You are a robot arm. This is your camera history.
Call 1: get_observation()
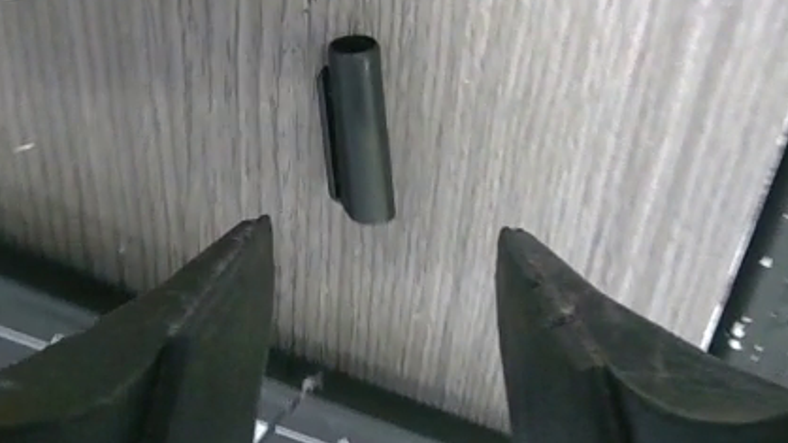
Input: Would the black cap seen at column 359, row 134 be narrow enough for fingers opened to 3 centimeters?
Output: yes
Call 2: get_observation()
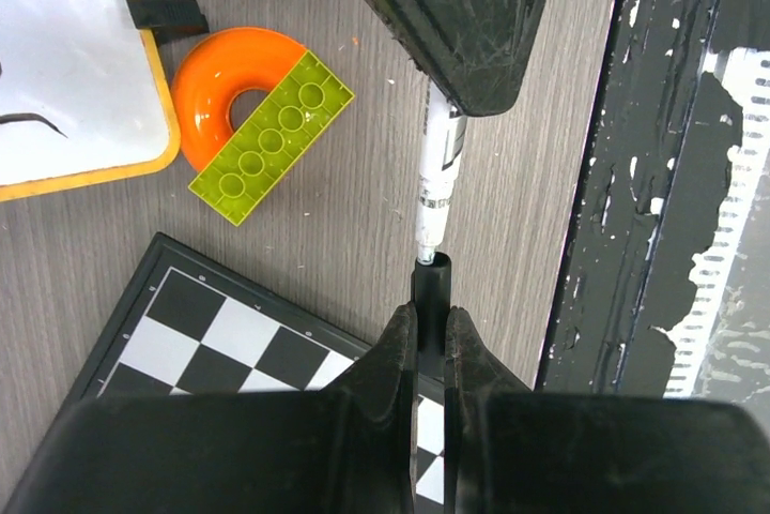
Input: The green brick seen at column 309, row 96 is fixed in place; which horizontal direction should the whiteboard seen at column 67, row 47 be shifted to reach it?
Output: right
